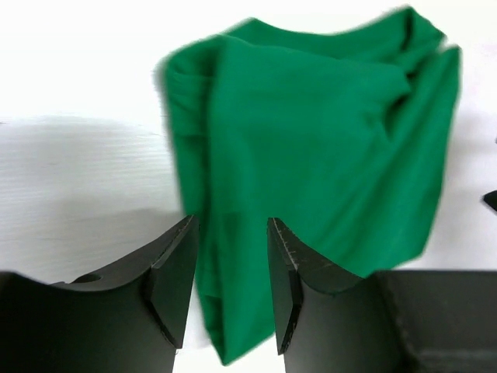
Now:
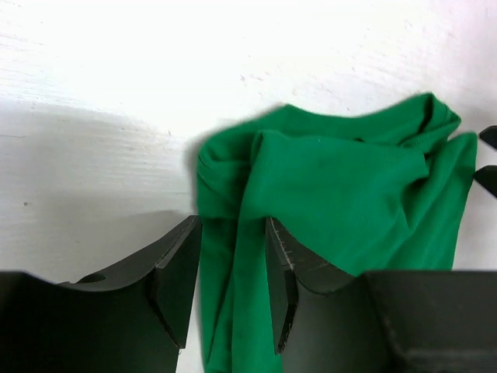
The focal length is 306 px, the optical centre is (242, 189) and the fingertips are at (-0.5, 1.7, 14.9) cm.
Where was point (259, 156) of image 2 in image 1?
[224, 65]
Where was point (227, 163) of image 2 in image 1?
[194, 77]
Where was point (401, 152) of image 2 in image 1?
[378, 67]
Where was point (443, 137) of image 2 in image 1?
[426, 54]
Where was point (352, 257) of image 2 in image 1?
[332, 176]
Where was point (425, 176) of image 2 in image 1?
[407, 92]
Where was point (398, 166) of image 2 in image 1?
[375, 81]
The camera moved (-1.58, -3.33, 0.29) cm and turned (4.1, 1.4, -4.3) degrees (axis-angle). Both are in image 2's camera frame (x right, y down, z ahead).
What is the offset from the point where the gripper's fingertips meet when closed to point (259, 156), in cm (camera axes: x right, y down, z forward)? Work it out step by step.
In image 1: (224, 65)
Lens distortion: small
Without the rotation = (224, 65) rotated by (-4.1, -1.4, 4.3) degrees = (225, 88)
Disparity in y = 88 - 156 = -68 px
Pixels from centre = 88 - 189 = -101 px
Depth = (focal length * move down - pixels from centre * move ahead) / disparity = (306 * (-3.33) - (-101) * 0.29) / (-68) = (-1018.98 - (-29.29)) / (-68) = -989.69 / (-68) = 14.6 cm
Right of the camera = (x - centre x) * depth / focal length = (259 - 242) * 14.6 / 306 = 0.8 cm
Down from the camera = (y - centre y) * depth / focal length = (156 - 189) * 14.6 / 306 = -1.6 cm
Offset = (right, down, depth) - fingertips = (0.8, -1.6, 14.6) - (-0.5, 1.7, 14.9) = (1.3, -3.3, -0.3) cm
If I closed now, would that point be between the fingertips? no
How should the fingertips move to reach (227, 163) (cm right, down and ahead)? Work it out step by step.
In image 1: (194, 77)
Lens distortion: small
Without the rotation = (194, 77) rotated by (-4.1, -1.4, 4.3) degrees = (195, 97)
Disparity in y = 97 - 163 = -66 px
Pixels from centre = 97 - 189 = -92 px
Depth = (focal length * move down - pixels from centre * move ahead) / disparity = (306 * (-3.33) - (-92) * 0.29) / (-66) = (-1018.98 - (-26.68)) / (-66) = -992.3 / (-66) = 15.0 cm
Right of the camera = (x - centre x) * depth / focal length = (227 - 242) * 15.0 / 306 = -0.7 cm
Down from the camera = (y - centre y) * depth / focal length = (163 - 189) * 15.0 / 306 = -1.3 cm
Offset = (right, down, depth) - fingertips = (-0.7, -1.3, 15.0) - (-0.5, 1.7, 14.9) = (-0.2, -3.0, 0.1) cm
If I closed now, would that point be between the fingertips? no
